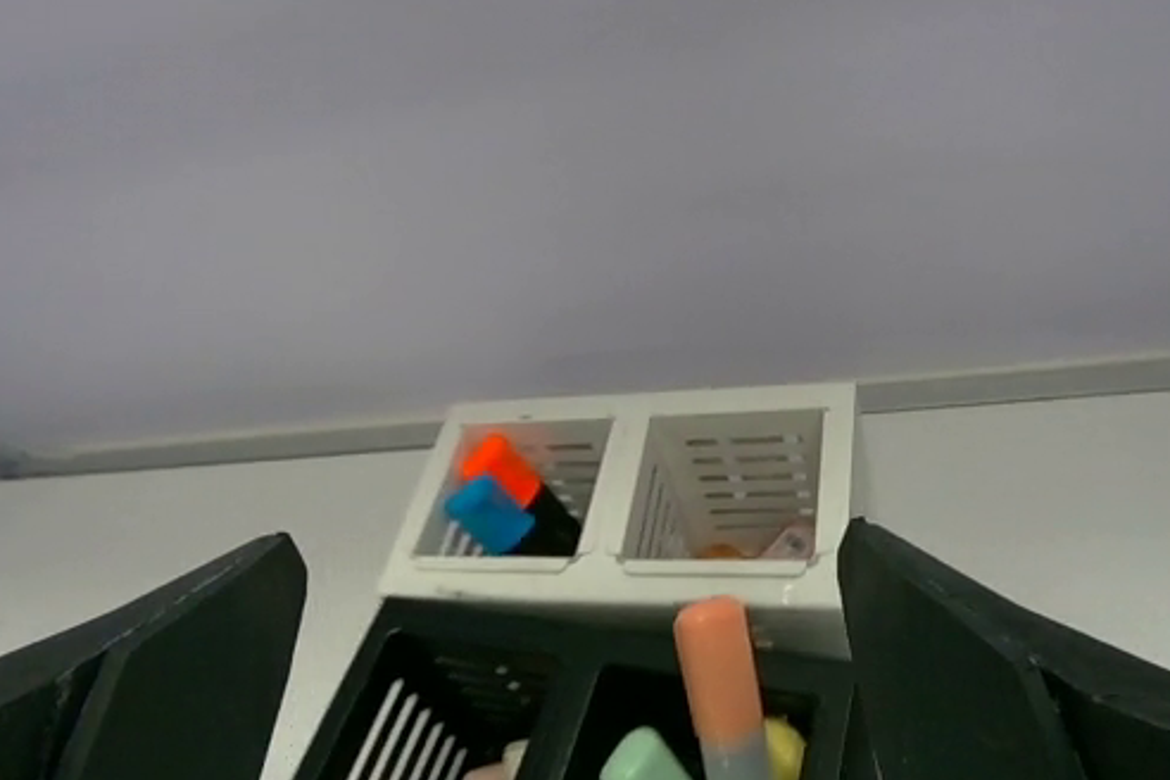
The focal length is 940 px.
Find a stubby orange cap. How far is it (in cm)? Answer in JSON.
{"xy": [716, 650], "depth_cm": 29.1}
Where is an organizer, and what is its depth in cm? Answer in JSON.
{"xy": [450, 678], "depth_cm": 38.7}
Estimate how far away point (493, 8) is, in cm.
44.2
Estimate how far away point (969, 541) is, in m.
0.465
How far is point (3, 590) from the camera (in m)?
0.667
